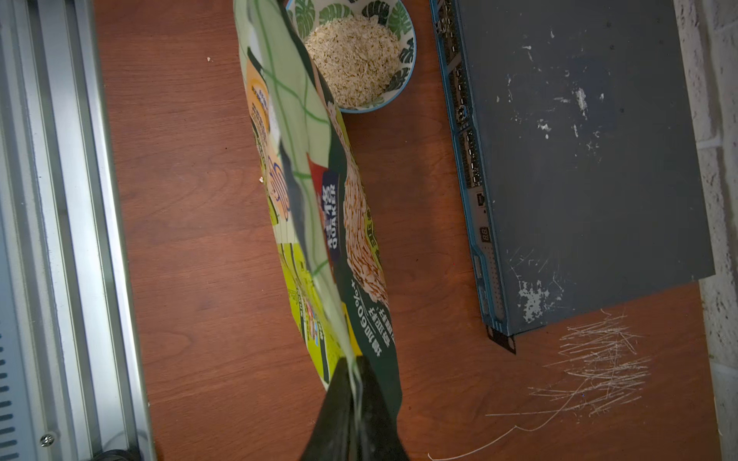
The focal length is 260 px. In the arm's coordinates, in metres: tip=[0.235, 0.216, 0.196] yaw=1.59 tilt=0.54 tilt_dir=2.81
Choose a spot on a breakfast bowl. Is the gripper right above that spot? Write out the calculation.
Breakfast bowl: pixel (406, 50)
Spot straight below the gripper: (322, 284)
Offset right in the image ≈ 0.073 m
Offset up in the image ≈ 0.214 m
Image right, in the arm's axes = (cos(yaw), sin(yaw)) = (cos(1.59), sin(1.59)) = (-0.019, 1.000)
Image up, in the arm's axes = (-sin(yaw), cos(yaw)) = (-1.000, -0.019)
Move = offset right * image right + offset up * image up = 0.073 * (-0.019, 1.000) + 0.214 * (-1.000, -0.019) = (-0.215, 0.069) m
Target = tip + move = (0.235, 0.216) + (-0.215, 0.069) = (0.020, 0.285) m
Distance to move = sqrt((-0.215)^2 + 0.069^2) = 0.226 m
Lined up (within 0.02 m)? 0.226 >= 0.02, so no
